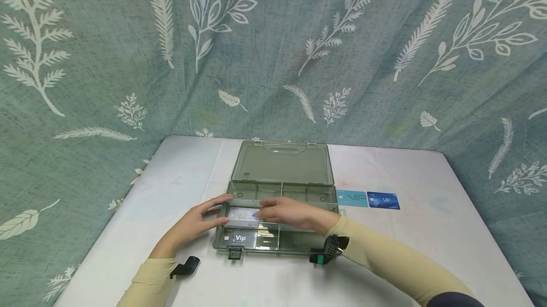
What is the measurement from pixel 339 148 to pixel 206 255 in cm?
54.1

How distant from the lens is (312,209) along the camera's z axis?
408 millimetres

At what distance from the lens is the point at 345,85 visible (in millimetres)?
578

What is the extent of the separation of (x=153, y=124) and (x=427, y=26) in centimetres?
78.2

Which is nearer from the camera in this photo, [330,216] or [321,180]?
[330,216]

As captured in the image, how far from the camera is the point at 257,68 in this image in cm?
55.3

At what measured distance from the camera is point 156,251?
418 millimetres

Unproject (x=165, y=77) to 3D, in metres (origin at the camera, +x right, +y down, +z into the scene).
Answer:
(-0.308, -0.218, 0.539)

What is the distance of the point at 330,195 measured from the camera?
1.974 feet

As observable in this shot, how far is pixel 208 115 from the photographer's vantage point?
2.266 feet

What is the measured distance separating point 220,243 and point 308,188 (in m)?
0.28

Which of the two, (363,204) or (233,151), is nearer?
(363,204)

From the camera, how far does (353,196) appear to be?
1.998 feet

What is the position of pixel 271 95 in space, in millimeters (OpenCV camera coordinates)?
(-34, -181, 589)

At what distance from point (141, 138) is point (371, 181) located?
2.338ft

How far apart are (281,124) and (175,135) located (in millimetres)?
407

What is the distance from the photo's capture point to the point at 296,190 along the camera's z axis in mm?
617

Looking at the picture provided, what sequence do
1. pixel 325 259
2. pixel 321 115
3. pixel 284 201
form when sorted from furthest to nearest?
pixel 321 115
pixel 284 201
pixel 325 259

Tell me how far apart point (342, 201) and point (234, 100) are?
46.8 cm

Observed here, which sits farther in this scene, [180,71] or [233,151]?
[233,151]

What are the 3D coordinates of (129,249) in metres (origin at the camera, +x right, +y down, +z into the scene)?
(-0.373, 0.258, 0.498)

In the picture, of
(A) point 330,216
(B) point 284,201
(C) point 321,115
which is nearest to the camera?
(A) point 330,216

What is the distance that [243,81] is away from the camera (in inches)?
22.87
